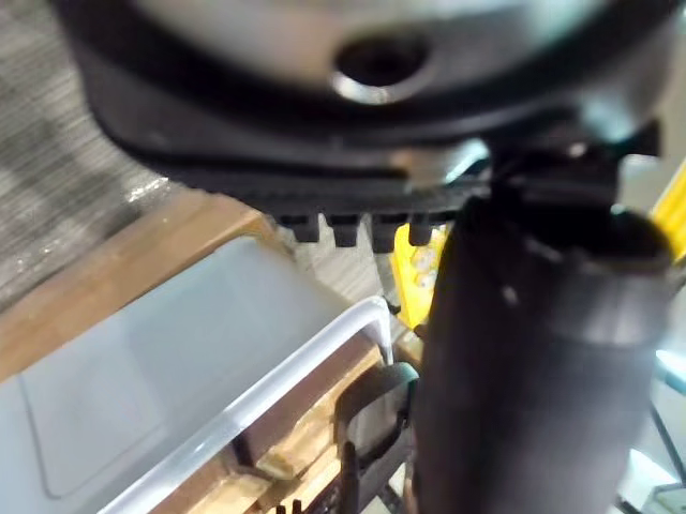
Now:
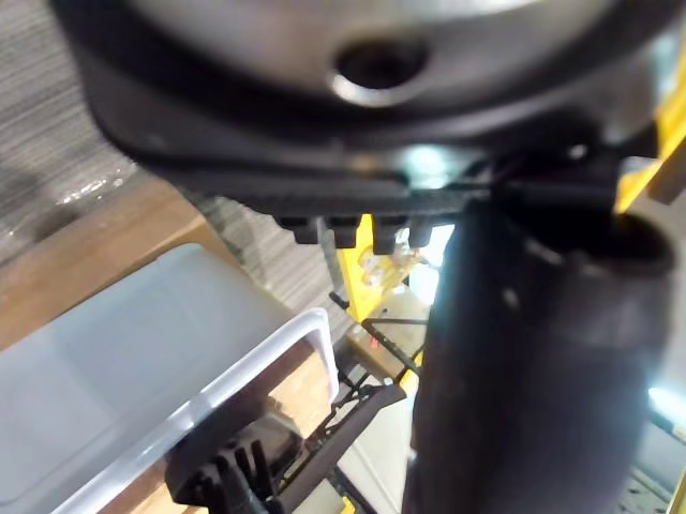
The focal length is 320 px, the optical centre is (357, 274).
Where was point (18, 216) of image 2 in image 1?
[89, 213]
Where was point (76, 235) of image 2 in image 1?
[141, 230]
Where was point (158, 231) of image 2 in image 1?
[215, 224]
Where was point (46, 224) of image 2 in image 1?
[114, 221]
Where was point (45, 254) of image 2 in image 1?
[113, 249]
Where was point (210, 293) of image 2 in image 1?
[266, 283]
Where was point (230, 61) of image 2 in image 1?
on the gripper
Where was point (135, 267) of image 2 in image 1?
[194, 259]
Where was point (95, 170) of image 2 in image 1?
hidden
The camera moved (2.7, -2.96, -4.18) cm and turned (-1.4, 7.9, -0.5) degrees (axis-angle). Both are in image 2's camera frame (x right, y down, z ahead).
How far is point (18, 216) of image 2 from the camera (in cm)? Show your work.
Match in image 1: (89, 213)
Lens distortion: small
Corrected for the turn = (89, 213) rotated by (1.4, -7.9, 0.5) degrees = (2, 193)
Disparity in y = 193 - 216 = -23 px
Pixels from centre = 193 - 274 = -81 px
Depth = (focal length · move down - pixels from centre · move ahead) / disparity = (320 · (-2.96) - (-81) · (-4.18)) / (-23) = (-947.2 - 338.58) / (-23) = -1285.78 / (-23) = 55.9 cm
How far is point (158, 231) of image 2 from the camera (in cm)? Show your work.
Match in image 1: (215, 224)
Lens distortion: small
Corrected for the turn = (215, 224) rotated by (1.4, -7.9, 0.5) degrees = (158, 210)
Disparity in y = 210 - 231 = -21 px
Pixels from centre = 210 - 274 = -64 px
Depth = (focal length · move down - pixels from centre · move ahead) / disparity = (320 · (-2.96) - (-64) · (-4.18)) / (-21) = (-947.2 - 267.52) / (-21) = -1214.72 / (-21) = 57.8 cm
